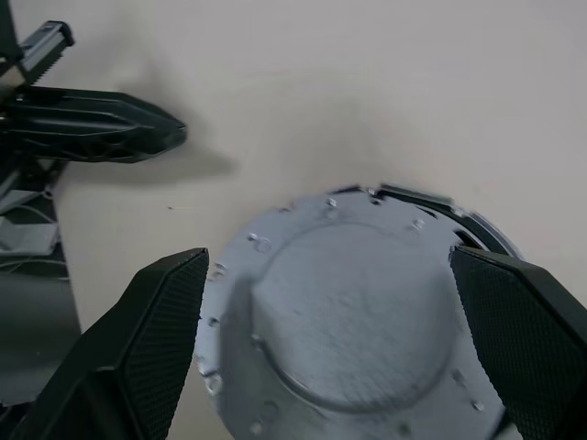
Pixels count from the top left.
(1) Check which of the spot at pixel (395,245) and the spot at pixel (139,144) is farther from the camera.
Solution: the spot at pixel (139,144)
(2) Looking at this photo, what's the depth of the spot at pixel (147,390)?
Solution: 62 millimetres
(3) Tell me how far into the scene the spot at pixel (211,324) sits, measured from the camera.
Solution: 97 millimetres
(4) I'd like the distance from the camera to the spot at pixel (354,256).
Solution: 107 millimetres
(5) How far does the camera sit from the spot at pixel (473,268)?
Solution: 87 millimetres
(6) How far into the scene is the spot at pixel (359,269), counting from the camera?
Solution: 105 millimetres
